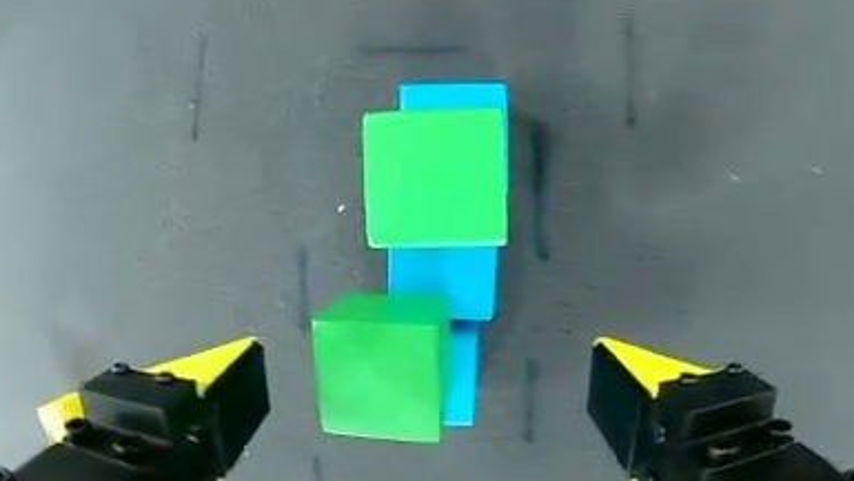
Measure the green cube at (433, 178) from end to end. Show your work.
True size ≈ 3.0 cm
Edge pixels: (364, 181), (506, 176)
Size in the image = √((506 − 364)² + (181 − 176)²) = 142 px
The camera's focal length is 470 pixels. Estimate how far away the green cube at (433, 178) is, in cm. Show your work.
Distance = focal length × true size / size in the image = 470 × 3.0 / 142 = 9.9 cm
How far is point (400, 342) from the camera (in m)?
0.100
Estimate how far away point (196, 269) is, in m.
0.167
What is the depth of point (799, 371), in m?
0.143
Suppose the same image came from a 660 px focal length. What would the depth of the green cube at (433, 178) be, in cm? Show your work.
Distance = focal length × true size / size in the image = 660 × 3.0 / 142 = 13.9 cm
